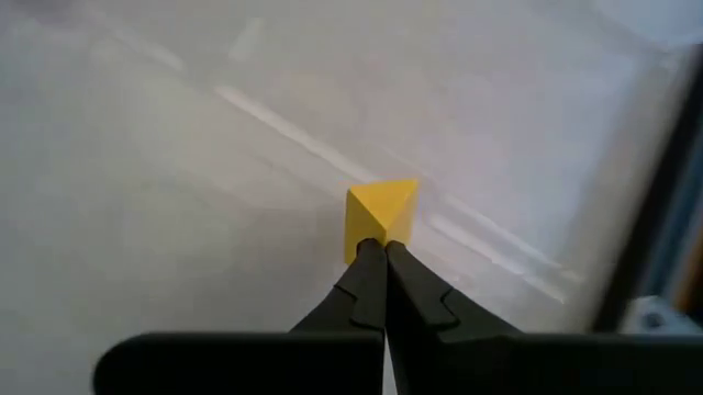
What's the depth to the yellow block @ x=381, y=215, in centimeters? 11.1 centimeters
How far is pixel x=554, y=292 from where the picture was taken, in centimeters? 18.9 centimeters
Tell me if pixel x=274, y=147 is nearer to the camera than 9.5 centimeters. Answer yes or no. no
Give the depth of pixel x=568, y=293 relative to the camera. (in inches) 7.5 inches
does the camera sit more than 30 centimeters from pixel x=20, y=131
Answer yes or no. no
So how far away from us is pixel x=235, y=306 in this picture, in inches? 6.4 inches
